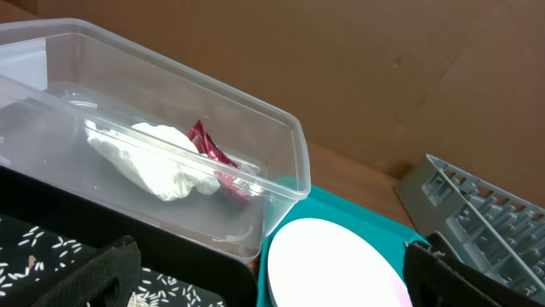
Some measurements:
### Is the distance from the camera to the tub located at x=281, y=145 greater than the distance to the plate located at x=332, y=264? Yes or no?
Yes.

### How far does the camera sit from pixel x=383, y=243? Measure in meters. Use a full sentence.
The z-distance from the camera to pixel x=383, y=243 is 0.427 meters.

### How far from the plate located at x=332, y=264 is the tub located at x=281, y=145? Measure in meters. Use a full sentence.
The 3D distance between the tub located at x=281, y=145 and the plate located at x=332, y=264 comes to 0.169 meters.

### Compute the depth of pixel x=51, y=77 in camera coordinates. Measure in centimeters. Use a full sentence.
From the lens, pixel x=51, y=77 is about 32.6 centimeters away.

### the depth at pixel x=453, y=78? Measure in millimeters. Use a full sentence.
The z-distance from the camera to pixel x=453, y=78 is 556 millimeters.

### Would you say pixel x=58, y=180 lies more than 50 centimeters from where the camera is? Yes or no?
No.

